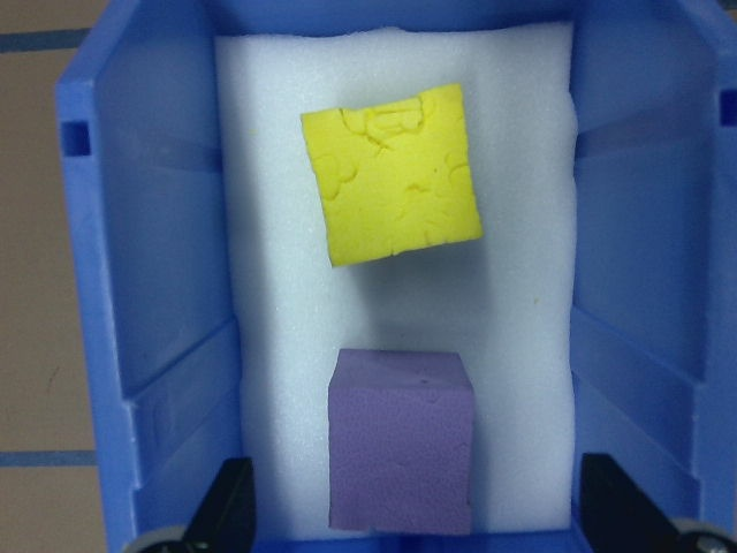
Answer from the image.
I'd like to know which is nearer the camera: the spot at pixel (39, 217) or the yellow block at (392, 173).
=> The yellow block at (392, 173)
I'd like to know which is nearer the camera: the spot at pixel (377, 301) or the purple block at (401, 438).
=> The purple block at (401, 438)
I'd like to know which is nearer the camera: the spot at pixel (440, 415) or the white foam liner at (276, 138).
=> The spot at pixel (440, 415)
